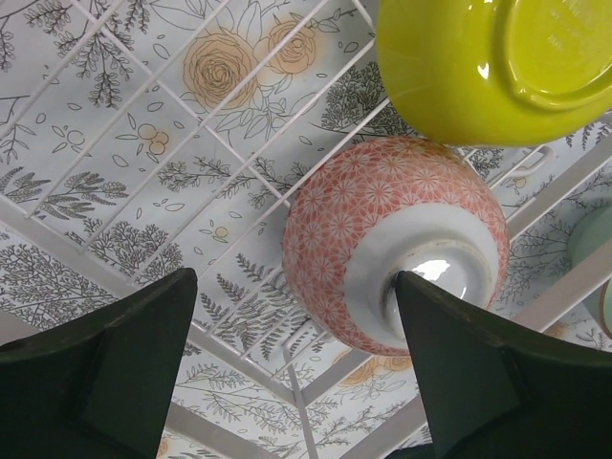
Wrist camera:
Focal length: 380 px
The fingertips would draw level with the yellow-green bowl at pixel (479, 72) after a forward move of 4.6 cm.
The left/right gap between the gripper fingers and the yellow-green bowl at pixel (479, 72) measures 6.5 cm to the right.
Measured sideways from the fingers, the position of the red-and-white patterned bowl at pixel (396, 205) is 4.1 cm to the right.
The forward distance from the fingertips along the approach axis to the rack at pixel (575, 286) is 0.9 cm.
